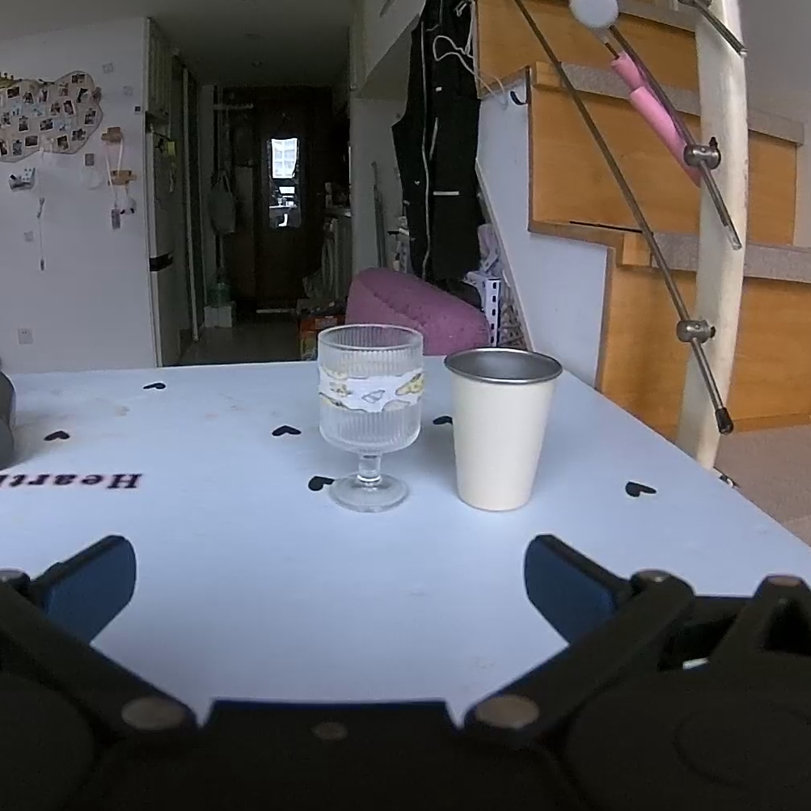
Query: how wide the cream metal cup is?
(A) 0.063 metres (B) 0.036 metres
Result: A
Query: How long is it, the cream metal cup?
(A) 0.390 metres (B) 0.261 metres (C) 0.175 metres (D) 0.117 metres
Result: D
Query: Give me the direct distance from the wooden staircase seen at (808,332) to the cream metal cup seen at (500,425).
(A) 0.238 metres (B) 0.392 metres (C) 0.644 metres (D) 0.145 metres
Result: C
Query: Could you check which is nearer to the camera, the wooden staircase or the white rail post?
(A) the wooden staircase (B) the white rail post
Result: B
